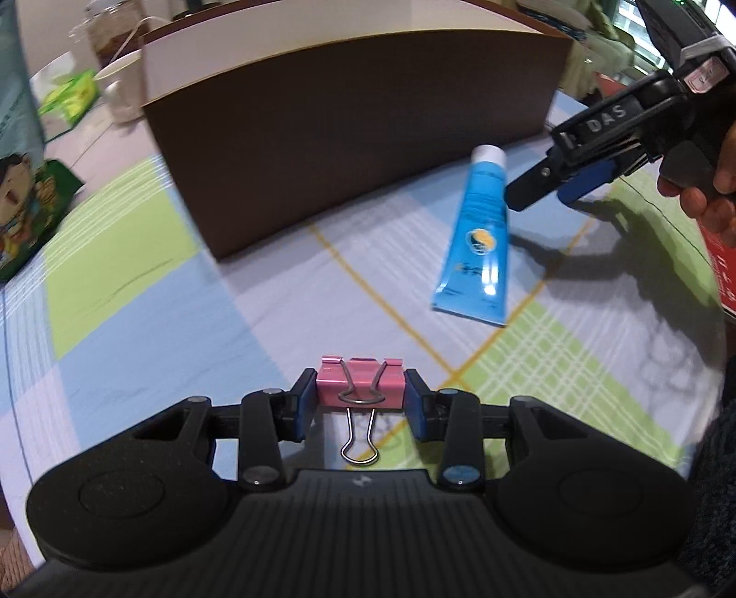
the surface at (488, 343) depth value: 18.6 cm
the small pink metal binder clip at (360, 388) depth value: 14.9 cm
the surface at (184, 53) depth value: 26.0 cm
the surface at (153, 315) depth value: 19.4 cm
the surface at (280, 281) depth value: 20.7 cm
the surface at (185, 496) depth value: 4.7 cm
